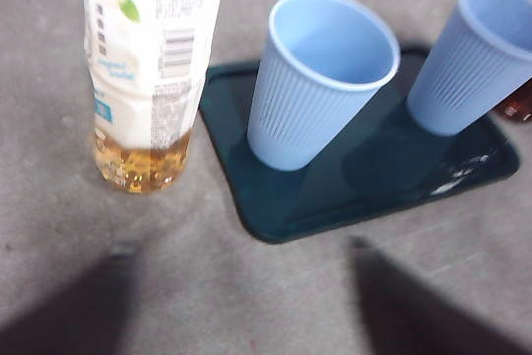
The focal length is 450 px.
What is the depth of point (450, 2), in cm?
53.0
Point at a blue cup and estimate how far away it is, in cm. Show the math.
Location: (331, 52)
Endpoints: (247, 129), (365, 8)
Apparent span = √((365 - 247)² + (129 - 8)²) = 169 px
True span ≈ 11.6 cm
Distance = focal length × true span / apparent span = 450 × 11.6 / 169 = 30.9 cm
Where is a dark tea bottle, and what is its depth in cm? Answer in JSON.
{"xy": [526, 105], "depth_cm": 41.6}
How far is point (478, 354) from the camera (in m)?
0.070
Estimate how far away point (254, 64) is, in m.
0.391
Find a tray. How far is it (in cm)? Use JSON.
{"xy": [384, 166], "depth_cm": 36.0}
